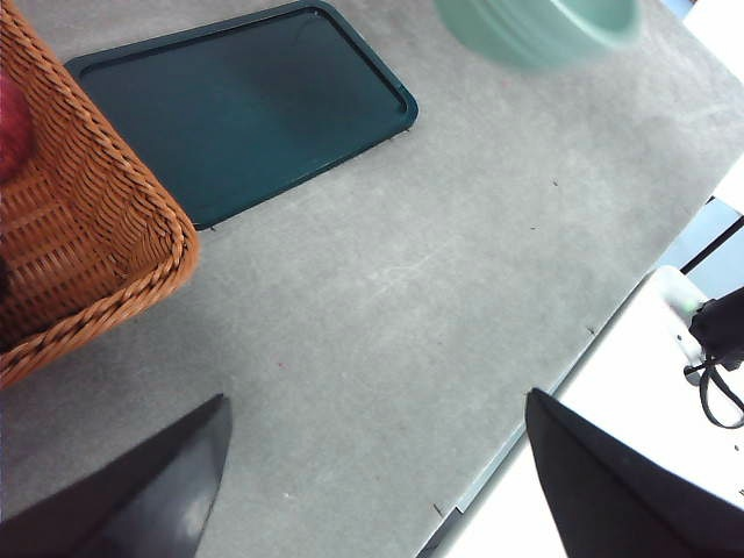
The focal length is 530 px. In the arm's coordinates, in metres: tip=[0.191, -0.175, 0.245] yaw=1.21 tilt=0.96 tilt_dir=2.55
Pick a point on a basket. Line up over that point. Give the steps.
Basket: pixel (70, 233)
Going straight down, the gripper lands at: (261, 530)
Offset right in the image ≈ -0.140 m
Offset up in the image ≈ 0.162 m
Image right, in the arm's axes = (cos(yaw), sin(yaw)) = (cos(1.21), sin(1.21)) = (0.353, 0.936)
Image up, in the arm's axes = (-sin(yaw), cos(yaw)) = (-0.936, 0.353)
Move = offset right × image right + offset up × image up = -0.140 × (0.353, 0.936) + 0.162 × (-0.936, 0.353) = (-0.201, -0.074) m
New position = tip + move = (0.191, -0.175) + (-0.201, -0.074) = (-0.010, -0.249) m
Distance to move = √((-0.201)² + (-0.074)²) = 0.214 m
Already lined up (within 0.02 m)? 0.214 ≥ 0.02, so no
